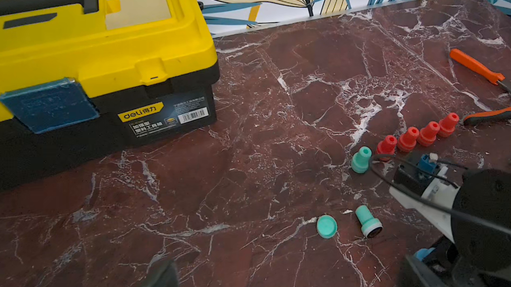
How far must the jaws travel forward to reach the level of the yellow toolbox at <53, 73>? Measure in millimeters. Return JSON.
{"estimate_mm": 201}
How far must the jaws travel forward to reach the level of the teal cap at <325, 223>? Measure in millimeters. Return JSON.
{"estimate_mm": 200}
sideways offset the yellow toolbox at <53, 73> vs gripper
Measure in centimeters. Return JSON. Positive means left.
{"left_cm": 23.9}
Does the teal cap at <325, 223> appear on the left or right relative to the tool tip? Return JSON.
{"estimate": "right"}
